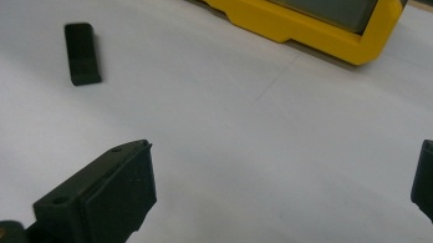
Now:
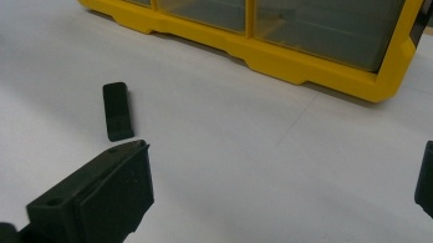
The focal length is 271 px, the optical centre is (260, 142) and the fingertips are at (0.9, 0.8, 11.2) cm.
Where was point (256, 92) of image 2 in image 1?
[237, 47]
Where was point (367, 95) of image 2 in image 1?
[350, 56]
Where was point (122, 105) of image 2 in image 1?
[87, 47]
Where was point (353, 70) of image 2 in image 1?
[338, 29]
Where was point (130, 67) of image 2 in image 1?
[97, 10]
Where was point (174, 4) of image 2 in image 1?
out of view
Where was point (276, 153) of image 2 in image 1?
[256, 109]
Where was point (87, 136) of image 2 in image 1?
[48, 79]
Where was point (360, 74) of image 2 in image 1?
[344, 34]
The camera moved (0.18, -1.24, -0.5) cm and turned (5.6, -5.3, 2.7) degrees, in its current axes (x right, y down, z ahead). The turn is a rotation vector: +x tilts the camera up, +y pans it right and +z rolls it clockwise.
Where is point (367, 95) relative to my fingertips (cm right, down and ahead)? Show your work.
Same point in image 1: (350, 56)
Lens distortion: small
Corrected for the turn = (350, 56) rotated by (-5.6, 5.3, -2.7) degrees = (372, 77)
Parallax in y = 77 - 95 = -18 px
Pixels from centre = 77 - 142 = -65 px
Depth = (focal length * move down - pixels from centre * move ahead) / parallax = (271 * (-1.24) - (-65) * (-0.5)) / (-18) = (-336.04 - 32.5) / (-18) = -368.54 / (-18) = 20.5 cm
Right of the camera ≈ 8.2 cm
Down from the camera ≈ -3.6 cm
Offset = (right, down, depth) - fingertips = (8.2, -3.6, 20.5) - (0.9, 0.8, 11.2) = (7.3, -4.4, 9.3) cm
Is that point where the fingertips would close? no
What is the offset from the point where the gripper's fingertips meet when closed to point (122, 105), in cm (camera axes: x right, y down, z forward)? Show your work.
Same point in image 1: (87, 47)
Lens distortion: small
Corrected for the turn = (87, 47) rotated by (-5.6, 5.3, -2.7) degrees = (121, 87)
Parallax in y = 87 - 105 = -18 px
Pixels from centre = 87 - 142 = -55 px
Depth = (focal length * move down - pixels from centre * move ahead) / parallax = (271 * (-1.24) - (-55) * (-0.5)) / (-18) = (-336.04 - 27.5) / (-18) = -363.54 / (-18) = 20.2 cm
Right of the camera = (x - centre x) * depth / focal length = (122 - 260) * 20.2 / 271 = -10.3 cm
Down from the camera = (y - centre y) * depth / focal length = (105 - 142) * 20.2 / 271 = -2.8 cm
Offset = (right, down, depth) - fingertips = (-10.3, -2.8, 20.2) - (0.9, 0.8, 11.2) = (-11.2, -3.6, 9.0) cm
Is that point where the fingertips would close? no
